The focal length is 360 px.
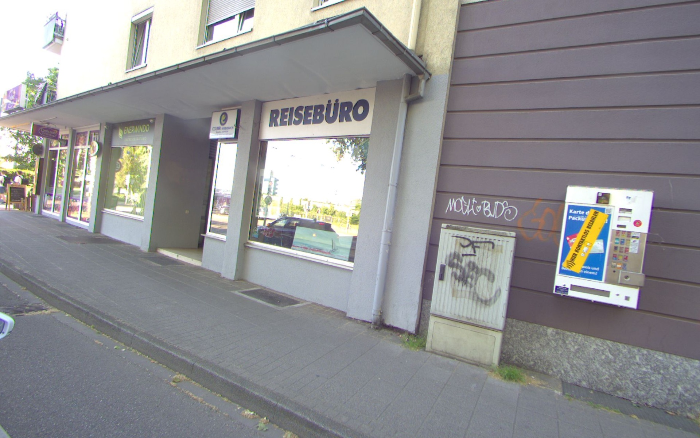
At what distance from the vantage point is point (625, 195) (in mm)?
3278

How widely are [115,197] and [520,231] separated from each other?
11.5 metres

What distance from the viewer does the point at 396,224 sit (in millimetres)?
4572

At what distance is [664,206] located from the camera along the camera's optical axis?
3342 millimetres

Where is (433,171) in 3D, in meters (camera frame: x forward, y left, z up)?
(4.30, -0.98, 0.66)

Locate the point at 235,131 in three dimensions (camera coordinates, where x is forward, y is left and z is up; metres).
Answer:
(6.70, 2.16, 1.74)

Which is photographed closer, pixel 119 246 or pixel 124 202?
pixel 119 246

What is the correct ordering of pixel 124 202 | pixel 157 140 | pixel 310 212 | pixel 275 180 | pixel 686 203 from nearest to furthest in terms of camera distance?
pixel 686 203
pixel 275 180
pixel 157 140
pixel 310 212
pixel 124 202

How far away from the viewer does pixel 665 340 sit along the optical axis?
3.30m

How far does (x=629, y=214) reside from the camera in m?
3.24

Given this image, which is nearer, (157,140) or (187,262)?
(187,262)

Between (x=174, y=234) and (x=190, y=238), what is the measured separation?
0.42 metres

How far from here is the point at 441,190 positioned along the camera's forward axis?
170 inches

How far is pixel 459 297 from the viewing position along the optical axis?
12.6 feet

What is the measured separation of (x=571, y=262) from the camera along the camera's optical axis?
3459 mm

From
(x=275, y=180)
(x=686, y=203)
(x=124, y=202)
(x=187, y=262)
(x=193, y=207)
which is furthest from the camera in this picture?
(x=124, y=202)

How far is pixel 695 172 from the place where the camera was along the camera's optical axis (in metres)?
3.25

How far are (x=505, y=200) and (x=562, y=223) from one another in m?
0.61

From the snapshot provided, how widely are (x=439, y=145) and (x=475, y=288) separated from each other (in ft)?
5.43

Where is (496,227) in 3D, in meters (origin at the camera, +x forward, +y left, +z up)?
(4.05, -1.63, 0.01)

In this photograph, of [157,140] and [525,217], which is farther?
[157,140]

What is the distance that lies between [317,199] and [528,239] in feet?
23.7

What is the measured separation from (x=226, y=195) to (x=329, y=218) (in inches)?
137
